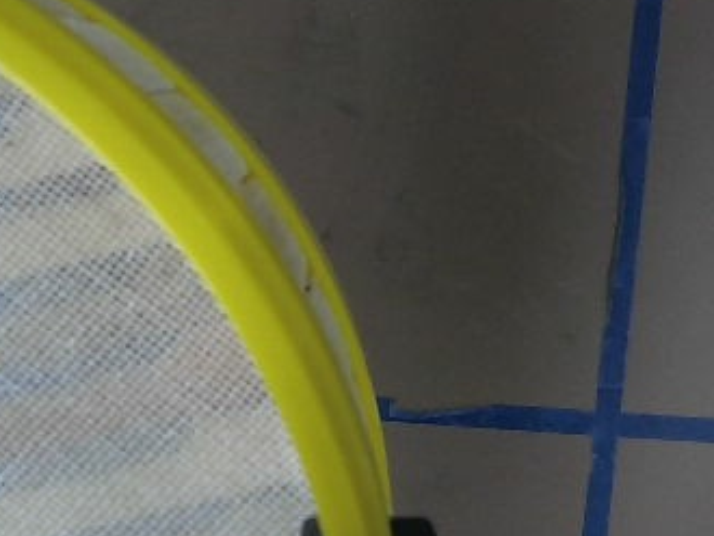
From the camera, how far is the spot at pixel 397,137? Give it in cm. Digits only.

37.4

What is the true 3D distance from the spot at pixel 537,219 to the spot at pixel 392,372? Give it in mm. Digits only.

81

